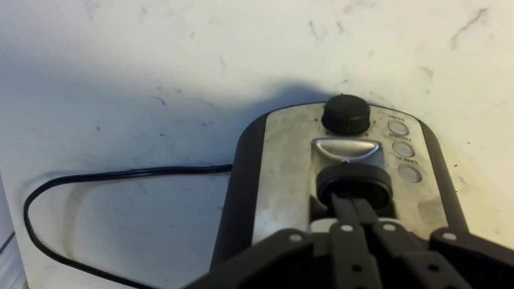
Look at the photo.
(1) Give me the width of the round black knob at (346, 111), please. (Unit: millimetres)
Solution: 27 millimetres
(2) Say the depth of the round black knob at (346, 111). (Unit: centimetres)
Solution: 21.3 centimetres
